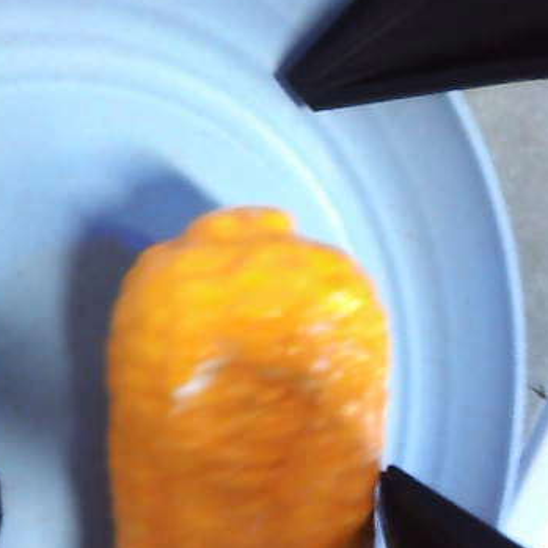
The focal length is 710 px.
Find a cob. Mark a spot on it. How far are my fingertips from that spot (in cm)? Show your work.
Where the fingertips would meet: at (198, 489), depth: about 12.3 cm
Cob: at (247, 443), depth: about 10.8 cm
Ahead = object depth - fingertip depth = 10.8 - 12.3 = -1.5 cm
Right of the fingertips: about 0.7 cm
Down from the fingertips: about -1.1 cm
Straight-line distance = sqrt(ahead^2 + right^2 + down^2) = sqrt((-1.5)^2 + 0.7^2 + (-1.1)^2) = 2.0 cm
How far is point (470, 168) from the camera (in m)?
0.188
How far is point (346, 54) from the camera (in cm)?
15.2
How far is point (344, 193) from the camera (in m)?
0.173
